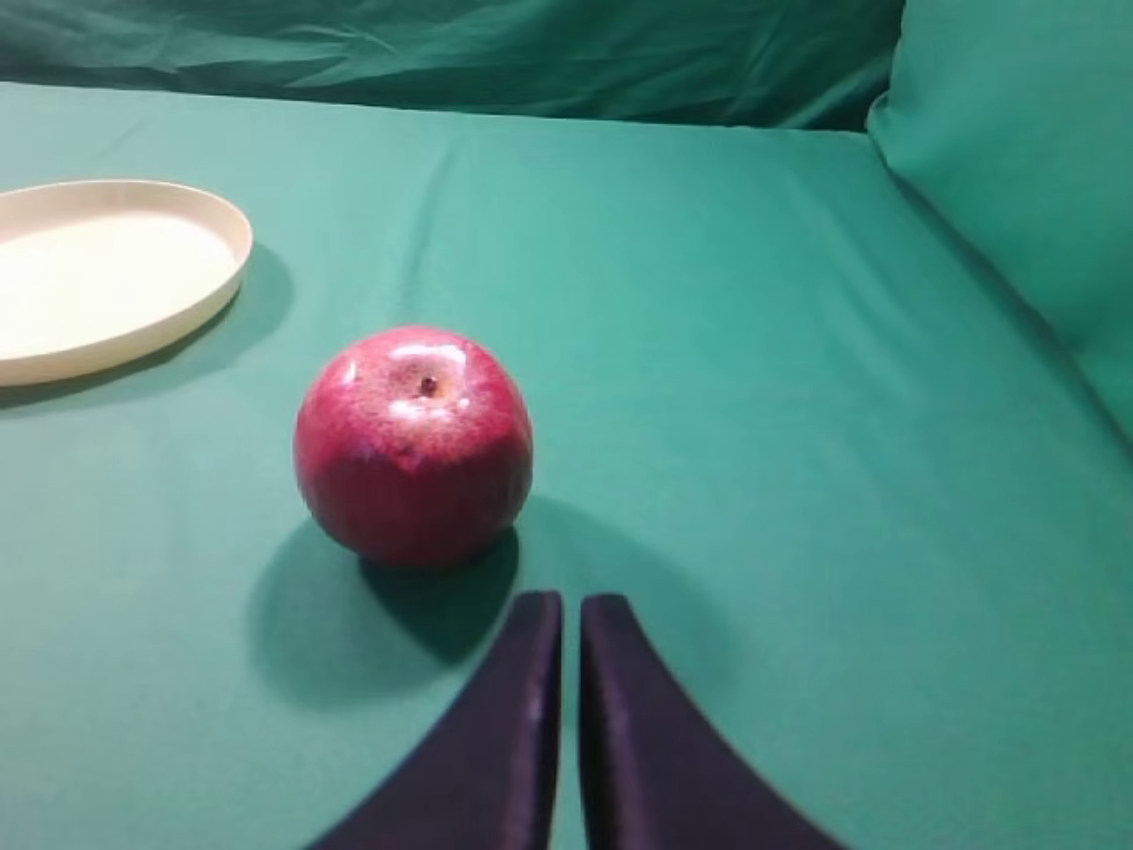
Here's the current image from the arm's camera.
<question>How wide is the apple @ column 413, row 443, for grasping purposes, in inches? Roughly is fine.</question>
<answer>around 3 in</answer>
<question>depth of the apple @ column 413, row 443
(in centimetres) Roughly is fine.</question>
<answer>around 26 cm</answer>
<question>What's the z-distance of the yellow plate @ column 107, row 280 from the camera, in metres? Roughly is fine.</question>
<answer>around 0.45 m</answer>
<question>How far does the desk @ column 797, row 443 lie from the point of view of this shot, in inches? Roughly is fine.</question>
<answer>around 15 in</answer>
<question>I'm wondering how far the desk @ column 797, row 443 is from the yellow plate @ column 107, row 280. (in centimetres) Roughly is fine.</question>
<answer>around 35 cm</answer>
